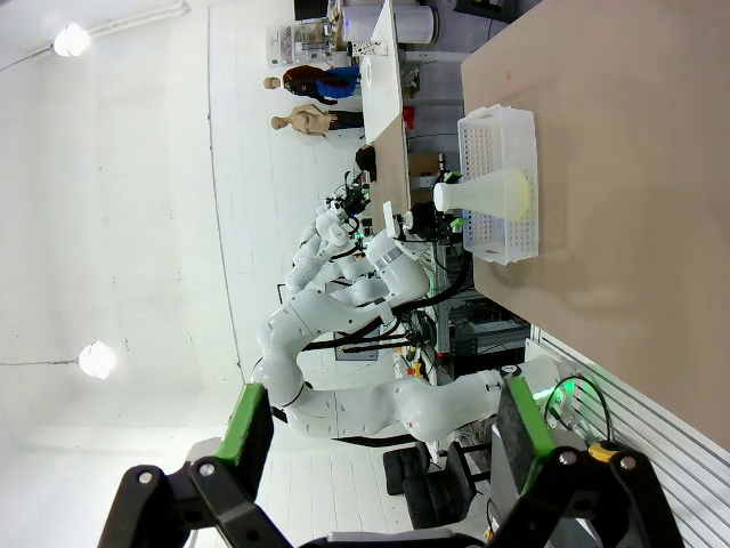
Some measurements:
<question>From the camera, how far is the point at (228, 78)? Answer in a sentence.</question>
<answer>Looking through the camera, the point at (228, 78) is about 4.25 meters away.</answer>
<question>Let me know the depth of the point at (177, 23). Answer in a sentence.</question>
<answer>The estimated depth of the point at (177, 23) from the camera is 3.94 meters.</answer>
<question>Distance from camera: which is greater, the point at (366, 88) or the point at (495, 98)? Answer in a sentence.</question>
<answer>Of the point at (366, 88) and the point at (495, 98), the more remote from the camera is the point at (366, 88).</answer>
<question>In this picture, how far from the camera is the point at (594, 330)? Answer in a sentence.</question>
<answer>The estimated depth of the point at (594, 330) from the camera is 0.57 meters.</answer>
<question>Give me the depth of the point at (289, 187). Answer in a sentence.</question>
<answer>From the viewpoint of this photo, the point at (289, 187) is 4.65 meters away.</answer>
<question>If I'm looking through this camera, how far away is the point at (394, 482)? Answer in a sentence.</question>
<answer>From the viewpoint of this photo, the point at (394, 482) is 3.19 meters away.</answer>
